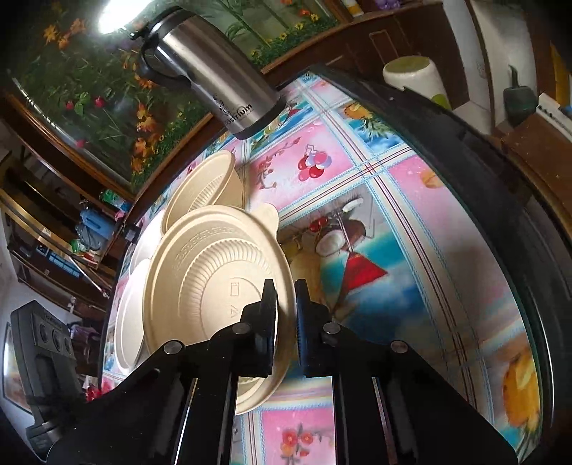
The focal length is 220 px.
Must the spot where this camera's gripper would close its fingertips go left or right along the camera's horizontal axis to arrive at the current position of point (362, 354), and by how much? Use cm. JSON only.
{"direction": "right", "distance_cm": 2.6}

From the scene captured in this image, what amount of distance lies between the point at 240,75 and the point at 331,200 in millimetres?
283

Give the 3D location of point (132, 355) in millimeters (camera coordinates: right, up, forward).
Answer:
(-206, -165, 214)

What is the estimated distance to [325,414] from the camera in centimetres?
9.7

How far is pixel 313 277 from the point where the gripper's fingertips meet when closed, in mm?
34

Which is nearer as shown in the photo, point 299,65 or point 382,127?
point 382,127

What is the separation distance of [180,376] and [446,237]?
151 millimetres

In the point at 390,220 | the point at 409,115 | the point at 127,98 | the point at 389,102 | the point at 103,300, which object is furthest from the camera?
the point at 103,300

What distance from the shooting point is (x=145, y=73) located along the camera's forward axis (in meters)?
0.217

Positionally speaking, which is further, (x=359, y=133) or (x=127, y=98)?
(x=127, y=98)

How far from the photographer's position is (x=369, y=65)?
0.889 metres

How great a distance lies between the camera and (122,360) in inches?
7.69

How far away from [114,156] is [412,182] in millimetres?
1672

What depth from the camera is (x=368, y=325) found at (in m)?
0.114

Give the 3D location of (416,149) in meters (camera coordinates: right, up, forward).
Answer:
(0.111, 0.071, 0.150)

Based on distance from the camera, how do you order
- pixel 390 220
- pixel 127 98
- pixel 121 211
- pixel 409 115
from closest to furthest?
1. pixel 390 220
2. pixel 409 115
3. pixel 127 98
4. pixel 121 211

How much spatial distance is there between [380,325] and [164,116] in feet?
4.568

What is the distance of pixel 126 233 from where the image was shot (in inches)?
22.27

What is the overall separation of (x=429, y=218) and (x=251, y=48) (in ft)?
4.045

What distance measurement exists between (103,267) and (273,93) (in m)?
2.375

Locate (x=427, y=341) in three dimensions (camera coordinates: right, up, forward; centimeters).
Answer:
(7.7, -5.7, 8.8)

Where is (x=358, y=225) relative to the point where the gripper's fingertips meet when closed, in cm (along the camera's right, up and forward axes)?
(5.3, 4.2, 2.4)

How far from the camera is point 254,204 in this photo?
0.821 ft

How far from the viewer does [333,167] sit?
20.0 cm

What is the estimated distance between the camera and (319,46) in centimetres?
80.5

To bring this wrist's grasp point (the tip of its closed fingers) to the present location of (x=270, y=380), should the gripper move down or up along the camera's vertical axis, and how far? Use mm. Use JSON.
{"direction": "down", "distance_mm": 37}

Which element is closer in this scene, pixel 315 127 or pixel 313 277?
pixel 313 277
